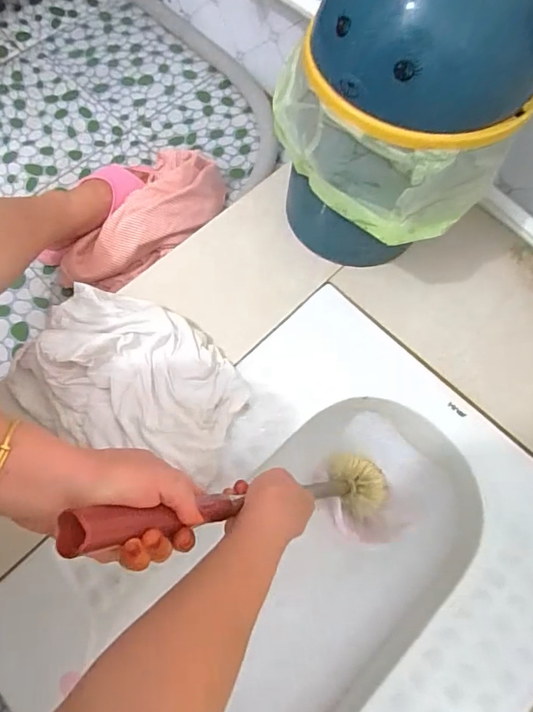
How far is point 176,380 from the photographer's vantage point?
53.5cm

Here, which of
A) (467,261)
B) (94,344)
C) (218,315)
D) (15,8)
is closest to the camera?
(94,344)

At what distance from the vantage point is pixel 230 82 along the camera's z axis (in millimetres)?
879

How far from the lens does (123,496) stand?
0.307m

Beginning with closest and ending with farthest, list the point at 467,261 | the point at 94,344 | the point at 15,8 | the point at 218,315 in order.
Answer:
the point at 94,344 < the point at 218,315 < the point at 467,261 < the point at 15,8

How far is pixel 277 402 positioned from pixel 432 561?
0.875 feet

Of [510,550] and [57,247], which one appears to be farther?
[57,247]

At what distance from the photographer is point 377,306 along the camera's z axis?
0.640 m

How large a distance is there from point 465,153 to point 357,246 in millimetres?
231

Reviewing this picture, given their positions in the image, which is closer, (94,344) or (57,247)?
(94,344)

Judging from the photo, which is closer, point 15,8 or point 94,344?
point 94,344

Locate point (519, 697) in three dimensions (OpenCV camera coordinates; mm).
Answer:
(235, 323, 508)

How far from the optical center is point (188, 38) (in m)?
0.897

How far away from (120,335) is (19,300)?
0.273 m

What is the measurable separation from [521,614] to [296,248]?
0.478 m

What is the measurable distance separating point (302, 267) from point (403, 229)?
163 mm

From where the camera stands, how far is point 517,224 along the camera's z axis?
0.634 meters

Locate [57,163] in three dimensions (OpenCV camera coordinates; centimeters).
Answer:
(-37.6, -34.8, 77.7)

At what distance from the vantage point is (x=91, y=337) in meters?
0.512

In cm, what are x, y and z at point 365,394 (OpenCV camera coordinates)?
(11.5, 4.4, 59.9)

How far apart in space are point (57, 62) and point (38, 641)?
975mm

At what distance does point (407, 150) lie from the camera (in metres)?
0.433

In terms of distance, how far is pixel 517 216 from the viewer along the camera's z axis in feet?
2.082
